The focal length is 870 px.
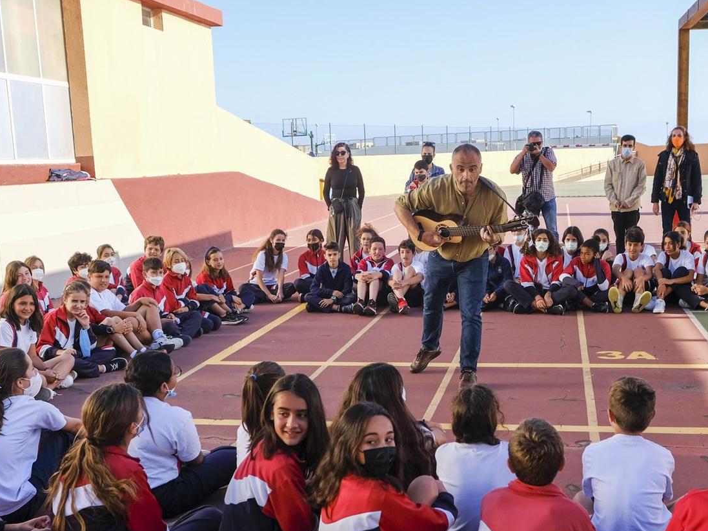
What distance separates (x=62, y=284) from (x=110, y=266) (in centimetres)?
392

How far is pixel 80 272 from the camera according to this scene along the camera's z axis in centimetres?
989

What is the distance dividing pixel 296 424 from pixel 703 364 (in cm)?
521

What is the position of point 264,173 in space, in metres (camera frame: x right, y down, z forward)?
(-2.49, -2.55, 24.62)

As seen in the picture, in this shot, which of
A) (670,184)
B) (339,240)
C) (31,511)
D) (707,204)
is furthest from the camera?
(707,204)

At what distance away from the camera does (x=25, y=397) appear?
4751mm

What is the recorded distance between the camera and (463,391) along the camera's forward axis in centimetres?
400

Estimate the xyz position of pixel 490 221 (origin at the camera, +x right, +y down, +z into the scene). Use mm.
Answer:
(1070, -340, 6842)

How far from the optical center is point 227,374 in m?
8.11

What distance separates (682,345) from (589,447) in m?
5.06

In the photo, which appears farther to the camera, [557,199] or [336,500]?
[557,199]

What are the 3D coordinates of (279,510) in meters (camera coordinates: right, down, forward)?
(-0.32, 1.07, 3.74)

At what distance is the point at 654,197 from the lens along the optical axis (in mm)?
11388

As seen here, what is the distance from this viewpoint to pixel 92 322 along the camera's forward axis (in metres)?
8.69

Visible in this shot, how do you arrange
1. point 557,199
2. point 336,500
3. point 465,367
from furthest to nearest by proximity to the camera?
1. point 557,199
2. point 465,367
3. point 336,500

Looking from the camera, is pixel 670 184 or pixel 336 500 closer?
pixel 336 500

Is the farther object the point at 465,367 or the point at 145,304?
the point at 145,304

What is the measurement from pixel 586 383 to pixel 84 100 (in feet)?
37.9

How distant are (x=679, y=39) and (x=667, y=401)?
451 inches

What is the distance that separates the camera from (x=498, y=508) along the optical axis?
3417mm

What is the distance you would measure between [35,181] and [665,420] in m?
11.4

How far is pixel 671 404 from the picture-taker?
657 cm

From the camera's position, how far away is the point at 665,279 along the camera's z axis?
1033cm
